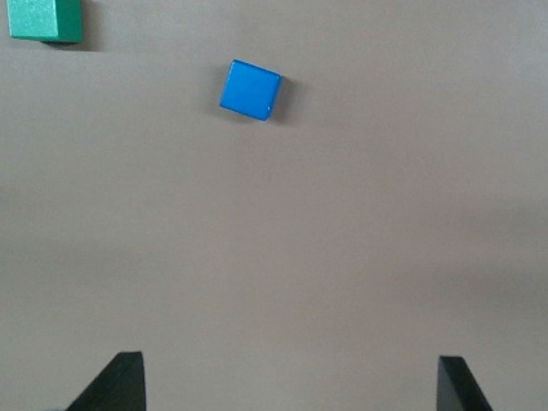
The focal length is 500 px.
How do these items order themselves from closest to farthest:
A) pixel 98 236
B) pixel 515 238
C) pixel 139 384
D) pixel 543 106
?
pixel 139 384, pixel 543 106, pixel 515 238, pixel 98 236

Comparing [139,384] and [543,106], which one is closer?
[139,384]

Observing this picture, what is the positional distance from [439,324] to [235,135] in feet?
1.092

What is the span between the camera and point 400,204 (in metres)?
0.568

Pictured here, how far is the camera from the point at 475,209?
560mm

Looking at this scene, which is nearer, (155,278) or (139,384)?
(139,384)

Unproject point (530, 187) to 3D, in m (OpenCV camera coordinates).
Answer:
(0.296, -0.021, 0.546)

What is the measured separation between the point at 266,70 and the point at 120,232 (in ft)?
0.862

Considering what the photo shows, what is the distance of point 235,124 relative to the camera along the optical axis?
56.7 cm

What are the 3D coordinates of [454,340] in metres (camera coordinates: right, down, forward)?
(0.222, 0.167, 0.600)

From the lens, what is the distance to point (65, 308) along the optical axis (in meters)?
0.644

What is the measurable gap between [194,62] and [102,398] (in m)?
0.476

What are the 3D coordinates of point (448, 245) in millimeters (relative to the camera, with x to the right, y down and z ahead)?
(205, 47, 573)

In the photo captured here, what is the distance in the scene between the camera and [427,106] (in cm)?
53.9

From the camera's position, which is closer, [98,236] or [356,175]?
[356,175]

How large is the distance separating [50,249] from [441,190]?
1.533ft

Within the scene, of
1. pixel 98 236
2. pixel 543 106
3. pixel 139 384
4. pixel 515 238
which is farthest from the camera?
pixel 98 236

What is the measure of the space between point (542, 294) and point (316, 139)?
331 mm

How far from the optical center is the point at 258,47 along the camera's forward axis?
21.42 inches

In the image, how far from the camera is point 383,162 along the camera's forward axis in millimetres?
559

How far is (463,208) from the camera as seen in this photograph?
1.839 feet

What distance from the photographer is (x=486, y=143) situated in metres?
0.541

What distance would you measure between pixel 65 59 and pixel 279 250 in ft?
1.052
